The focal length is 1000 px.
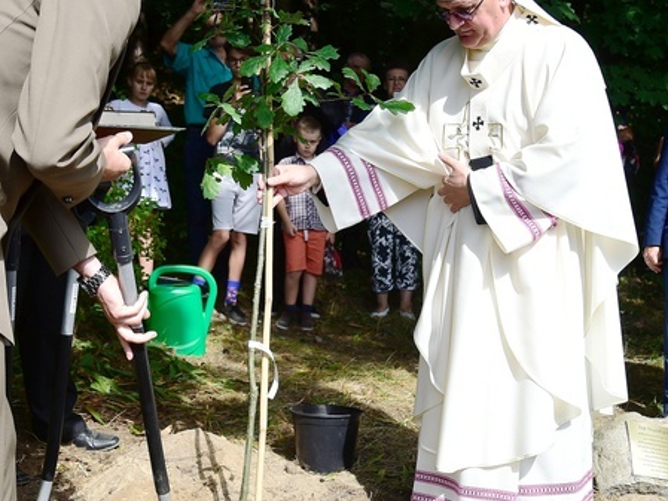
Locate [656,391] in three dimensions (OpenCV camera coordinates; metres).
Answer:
(2.32, 1.02, 7.41)

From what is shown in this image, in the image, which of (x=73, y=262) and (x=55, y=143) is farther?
(x=73, y=262)

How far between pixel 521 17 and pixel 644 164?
832cm

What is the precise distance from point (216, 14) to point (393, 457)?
8.53 feet

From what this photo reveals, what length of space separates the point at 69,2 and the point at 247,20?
1.33 metres

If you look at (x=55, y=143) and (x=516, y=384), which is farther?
(x=516, y=384)

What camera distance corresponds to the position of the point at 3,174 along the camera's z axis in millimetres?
2513

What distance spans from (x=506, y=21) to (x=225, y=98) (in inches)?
56.1

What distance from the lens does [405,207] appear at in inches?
186

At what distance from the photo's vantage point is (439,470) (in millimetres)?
4265

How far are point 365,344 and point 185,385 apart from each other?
7.61 ft

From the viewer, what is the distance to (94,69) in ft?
7.93

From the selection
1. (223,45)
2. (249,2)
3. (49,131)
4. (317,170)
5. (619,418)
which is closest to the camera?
(49,131)

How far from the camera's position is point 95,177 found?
2584 mm

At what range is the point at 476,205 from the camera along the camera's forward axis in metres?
4.19

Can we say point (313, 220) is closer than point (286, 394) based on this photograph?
No

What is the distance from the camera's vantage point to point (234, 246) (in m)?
8.13

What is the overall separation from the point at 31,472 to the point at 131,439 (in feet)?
2.24

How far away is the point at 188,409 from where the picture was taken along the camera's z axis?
5.68m

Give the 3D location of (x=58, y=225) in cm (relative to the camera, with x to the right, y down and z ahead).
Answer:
(-83, -8, 298)

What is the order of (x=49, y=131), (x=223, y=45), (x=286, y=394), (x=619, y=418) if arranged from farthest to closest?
(x=223, y=45) → (x=286, y=394) → (x=619, y=418) → (x=49, y=131)

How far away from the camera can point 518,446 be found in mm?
4206

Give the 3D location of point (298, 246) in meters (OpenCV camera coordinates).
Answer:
(-0.29, -0.04, 8.23)
